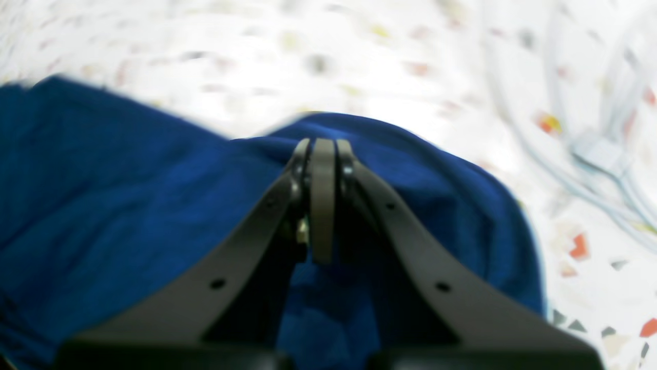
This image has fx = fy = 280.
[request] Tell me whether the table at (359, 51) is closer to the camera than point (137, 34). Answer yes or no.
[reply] yes
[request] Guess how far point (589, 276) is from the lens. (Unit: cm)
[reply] About 14.5 centimeters.
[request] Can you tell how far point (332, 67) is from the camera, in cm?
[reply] I'd say 17.0 centimeters.
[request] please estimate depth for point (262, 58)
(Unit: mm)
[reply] Around 182 millimeters.
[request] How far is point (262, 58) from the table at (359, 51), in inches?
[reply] That's roughly 2.5 inches.
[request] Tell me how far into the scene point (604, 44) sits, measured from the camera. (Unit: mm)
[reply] Looks like 133 millimeters.
